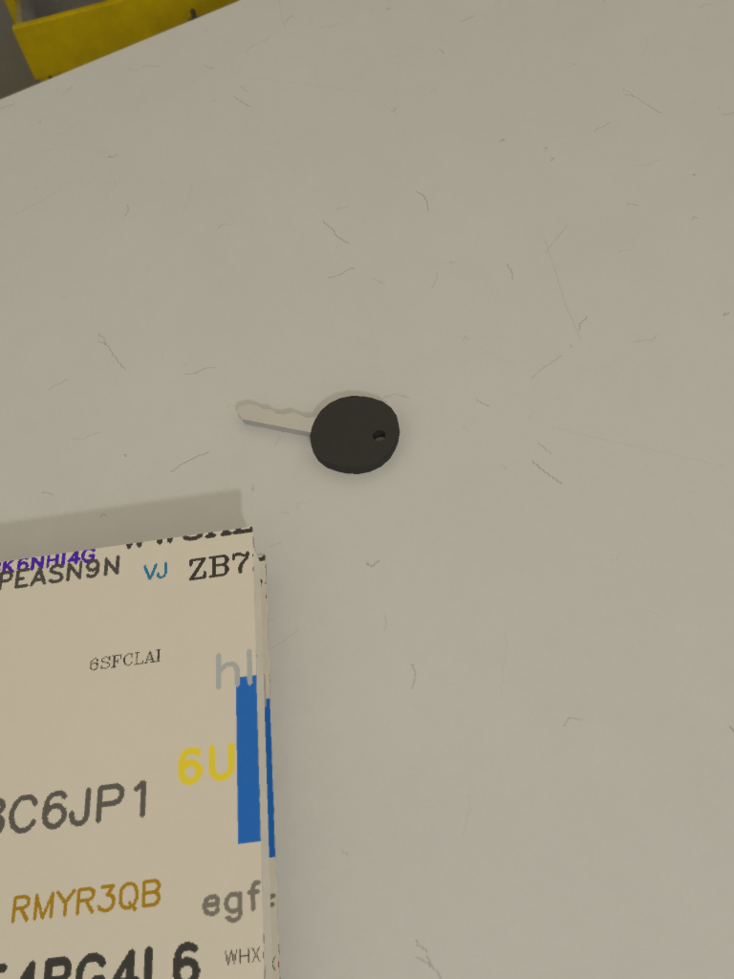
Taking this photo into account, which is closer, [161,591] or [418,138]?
[161,591]

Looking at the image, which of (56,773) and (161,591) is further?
(161,591)

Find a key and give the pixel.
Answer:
(338, 431)

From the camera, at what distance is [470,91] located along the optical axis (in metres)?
0.38

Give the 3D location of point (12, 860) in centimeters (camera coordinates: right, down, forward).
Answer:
(-8.2, 8.6, 21.9)

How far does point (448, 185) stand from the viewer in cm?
35.2

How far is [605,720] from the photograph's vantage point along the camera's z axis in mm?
237

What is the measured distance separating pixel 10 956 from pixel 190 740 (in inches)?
2.32

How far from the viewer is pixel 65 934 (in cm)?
20.9

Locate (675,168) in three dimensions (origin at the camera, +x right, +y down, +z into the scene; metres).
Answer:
(0.111, -0.116, 0.342)

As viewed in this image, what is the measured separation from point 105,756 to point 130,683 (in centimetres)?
1.9

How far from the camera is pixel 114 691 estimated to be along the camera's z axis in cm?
23.9

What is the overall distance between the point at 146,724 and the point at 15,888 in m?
0.04

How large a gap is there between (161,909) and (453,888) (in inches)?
2.62

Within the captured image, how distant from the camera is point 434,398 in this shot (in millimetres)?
299

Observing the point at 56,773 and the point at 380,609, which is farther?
the point at 380,609

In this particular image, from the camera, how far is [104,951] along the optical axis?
206 millimetres

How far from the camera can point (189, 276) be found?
34.2 cm
